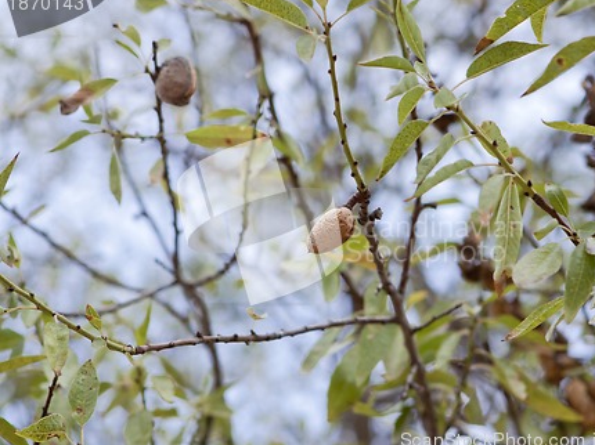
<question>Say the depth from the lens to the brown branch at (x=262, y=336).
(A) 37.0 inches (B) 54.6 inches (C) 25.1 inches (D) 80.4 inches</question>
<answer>A</answer>
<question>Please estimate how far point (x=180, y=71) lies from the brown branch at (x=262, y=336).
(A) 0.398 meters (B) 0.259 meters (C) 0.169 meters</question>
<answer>B</answer>
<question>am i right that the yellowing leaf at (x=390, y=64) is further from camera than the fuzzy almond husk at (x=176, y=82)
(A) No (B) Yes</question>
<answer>A</answer>
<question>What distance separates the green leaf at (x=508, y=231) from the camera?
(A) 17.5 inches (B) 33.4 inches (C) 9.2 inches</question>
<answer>B</answer>
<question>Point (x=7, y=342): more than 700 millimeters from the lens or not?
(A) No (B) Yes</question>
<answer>B</answer>
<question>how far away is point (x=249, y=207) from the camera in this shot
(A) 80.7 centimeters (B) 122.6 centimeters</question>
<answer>B</answer>
